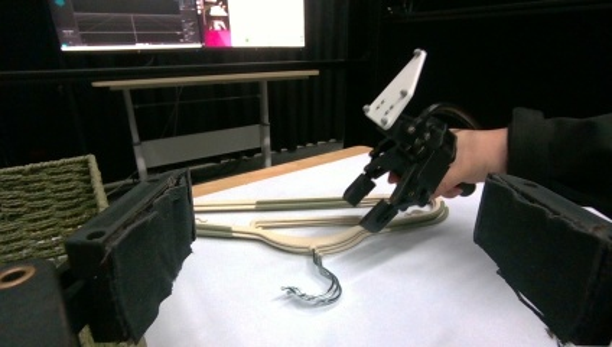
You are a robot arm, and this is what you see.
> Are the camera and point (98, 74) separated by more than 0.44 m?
Yes
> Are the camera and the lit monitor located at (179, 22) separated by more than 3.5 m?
No
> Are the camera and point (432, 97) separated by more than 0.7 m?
Yes
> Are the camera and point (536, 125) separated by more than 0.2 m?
Yes
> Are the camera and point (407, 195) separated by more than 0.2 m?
Yes
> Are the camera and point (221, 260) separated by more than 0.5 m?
No
